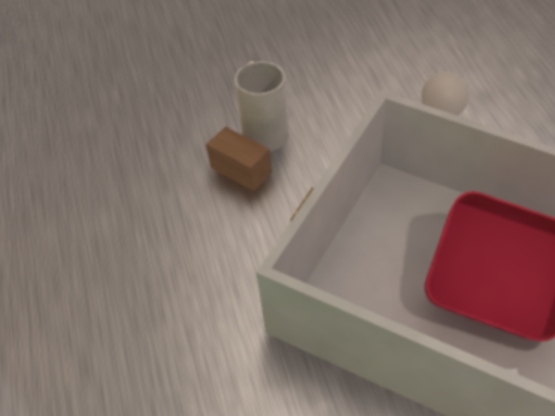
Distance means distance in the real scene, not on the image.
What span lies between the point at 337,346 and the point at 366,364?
0.113ft

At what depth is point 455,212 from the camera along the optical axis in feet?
2.61

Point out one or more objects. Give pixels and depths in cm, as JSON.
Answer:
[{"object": "mug", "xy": [263, 108], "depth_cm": 91.2}, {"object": "ball", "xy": [445, 93], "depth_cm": 94.4}, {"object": "block", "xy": [239, 158], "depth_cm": 90.7}, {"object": "tray", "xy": [506, 266], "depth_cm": 77.9}]

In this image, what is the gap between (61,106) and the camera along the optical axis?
3.460 ft

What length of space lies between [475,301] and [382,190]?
20.5 cm

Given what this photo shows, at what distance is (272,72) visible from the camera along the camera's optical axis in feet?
3.08

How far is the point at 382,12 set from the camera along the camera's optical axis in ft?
3.80

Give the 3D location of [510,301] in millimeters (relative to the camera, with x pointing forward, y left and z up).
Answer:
(772, -259, -105)

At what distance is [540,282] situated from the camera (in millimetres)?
770

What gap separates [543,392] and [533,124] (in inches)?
19.04

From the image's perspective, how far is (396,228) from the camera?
0.87 m

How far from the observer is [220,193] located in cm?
93.2

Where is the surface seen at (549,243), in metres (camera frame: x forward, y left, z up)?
(0.775, -0.306, -0.041)

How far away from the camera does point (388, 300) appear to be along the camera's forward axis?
0.81 metres
